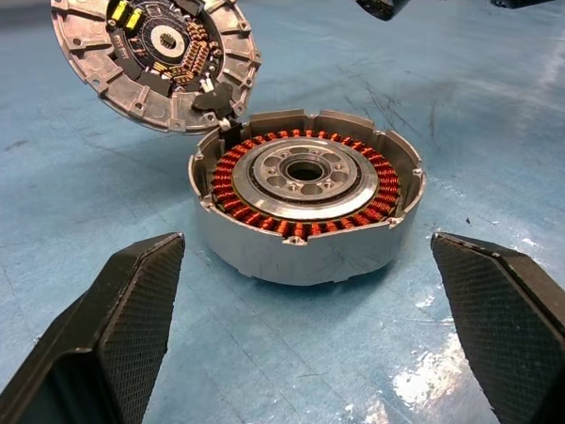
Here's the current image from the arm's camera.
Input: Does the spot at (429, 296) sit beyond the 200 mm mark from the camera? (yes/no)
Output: no
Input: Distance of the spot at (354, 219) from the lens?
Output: 139 mm
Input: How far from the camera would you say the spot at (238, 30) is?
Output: 191 mm
